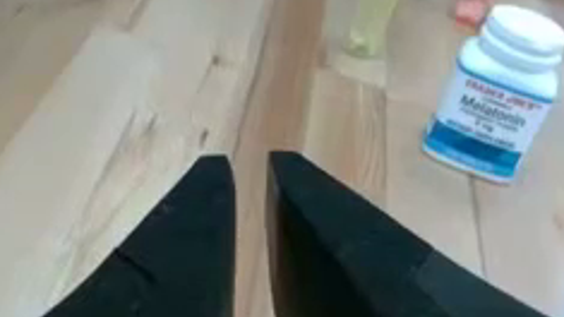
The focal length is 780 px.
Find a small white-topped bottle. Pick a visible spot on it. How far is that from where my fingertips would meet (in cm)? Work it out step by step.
Where the fingertips would meet: at (247, 190), depth: about 11.0 cm
Small white-topped bottle: at (500, 90), depth: about 38.4 cm
Ahead = object depth - fingertip depth = 38.4 - 11.0 = 27.4 cm
Right of the fingertips: about 15.1 cm
Down from the fingertips: about -0.2 cm
Total distance = sqrt(ahead^2 + right^2 + down^2) = sqrt(27.4^2 + 15.1^2 + (-0.2)^2) = 31.3 cm
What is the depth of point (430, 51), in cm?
53.0
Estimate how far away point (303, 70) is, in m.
0.468
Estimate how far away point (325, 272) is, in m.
0.076
